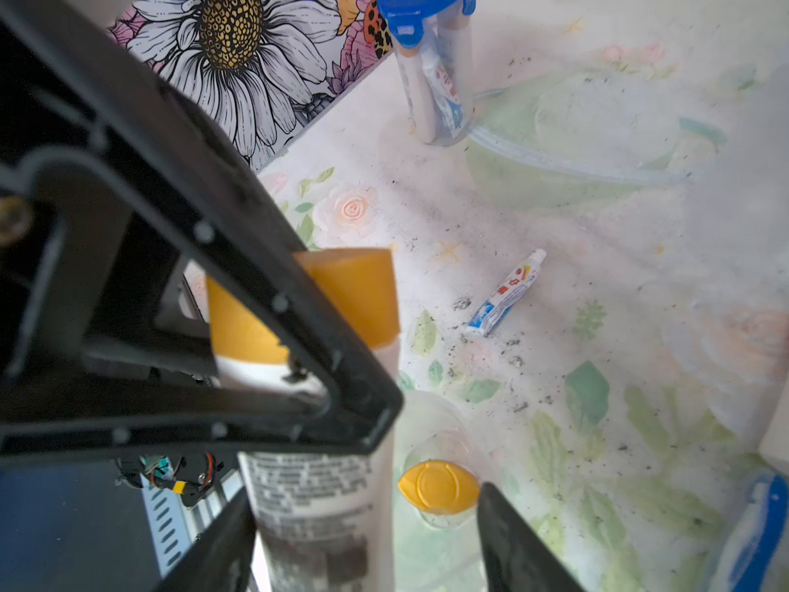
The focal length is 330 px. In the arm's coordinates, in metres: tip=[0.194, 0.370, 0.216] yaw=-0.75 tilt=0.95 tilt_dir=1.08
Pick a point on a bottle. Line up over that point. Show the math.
Bottle: at (311, 492)
Spot straight below the gripper: (367, 498)
Gap right in the image ~ -0.002 m
Gap up in the image ~ 0.002 m
Image right, in the arm's axes = (cos(yaw), sin(yaw)) = (cos(-0.75), sin(-0.75)) = (0.732, -0.682)
Image up, in the arm's axes = (-sin(yaw), cos(yaw)) = (0.682, 0.732)
Move = gap right * image right + gap up * image up = -0.002 * (0.732, -0.682) + 0.002 * (0.682, 0.732) = (0.000, 0.003) m
New position = tip + move = (0.194, 0.370) + (0.000, 0.003) = (0.194, 0.373) m
Length of the move = sqrt(0.000**2 + 0.003**2) = 0.003 m
Lined up before the move (within 0.02 m)? 0.003 < 0.02, so yes
